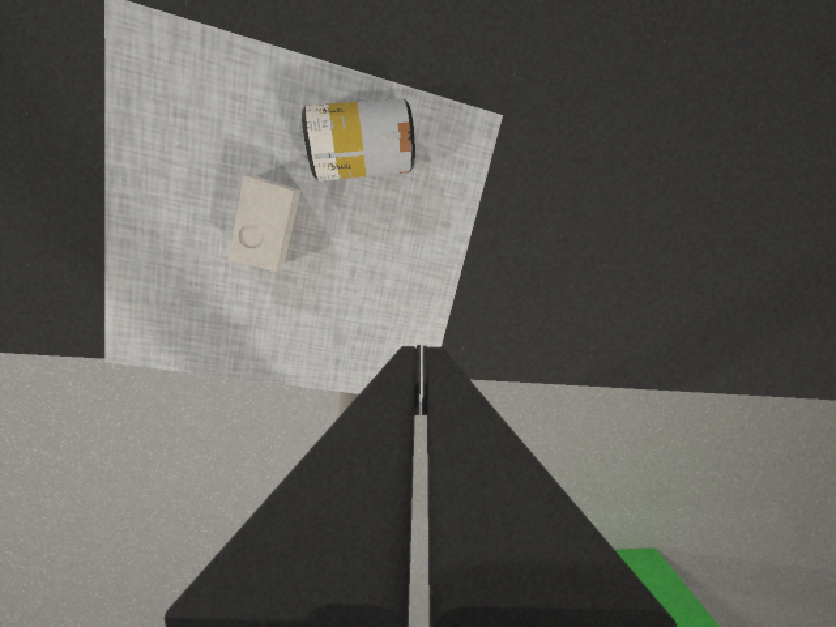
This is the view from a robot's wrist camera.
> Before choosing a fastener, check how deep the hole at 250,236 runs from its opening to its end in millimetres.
3 millimetres
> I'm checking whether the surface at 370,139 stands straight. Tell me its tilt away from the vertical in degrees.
86°
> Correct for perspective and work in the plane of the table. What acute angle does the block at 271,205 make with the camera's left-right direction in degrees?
72°
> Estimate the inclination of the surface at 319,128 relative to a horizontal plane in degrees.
16°
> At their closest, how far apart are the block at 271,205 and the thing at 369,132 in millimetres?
24 millimetres
